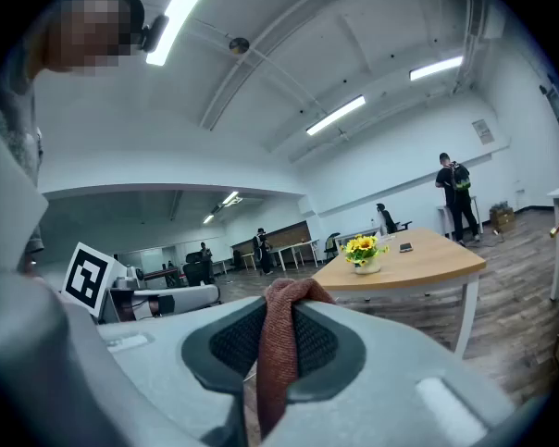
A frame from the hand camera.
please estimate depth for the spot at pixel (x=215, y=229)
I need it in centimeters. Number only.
546.4
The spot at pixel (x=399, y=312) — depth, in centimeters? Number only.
94.0
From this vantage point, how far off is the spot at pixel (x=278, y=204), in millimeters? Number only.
5095
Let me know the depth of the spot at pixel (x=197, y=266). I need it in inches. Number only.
85.6
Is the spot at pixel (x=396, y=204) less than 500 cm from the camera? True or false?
true
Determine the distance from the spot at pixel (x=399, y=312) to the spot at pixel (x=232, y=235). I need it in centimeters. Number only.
599.0
